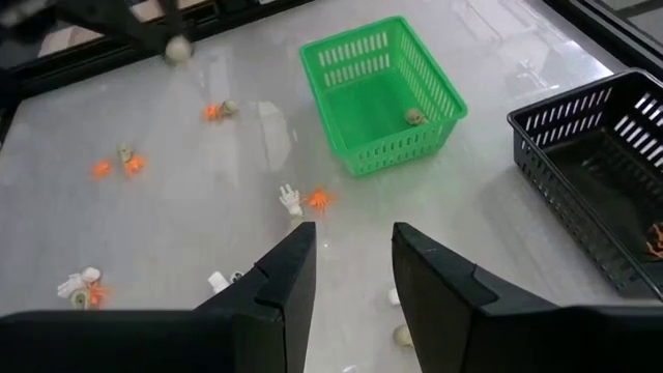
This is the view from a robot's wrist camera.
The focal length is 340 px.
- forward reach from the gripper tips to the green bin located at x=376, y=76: 30.4 centimeters.
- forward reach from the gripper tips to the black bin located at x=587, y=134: 19.3 centimeters.
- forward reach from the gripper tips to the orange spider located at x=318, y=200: 19.1 centimeters.
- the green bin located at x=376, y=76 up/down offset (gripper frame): 3.7 centimeters up.
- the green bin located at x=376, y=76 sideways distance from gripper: 4.2 centimeters right.
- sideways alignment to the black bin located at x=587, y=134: 21.5 centimeters right.
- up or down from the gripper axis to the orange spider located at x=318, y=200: Down.
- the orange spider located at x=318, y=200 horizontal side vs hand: Left.
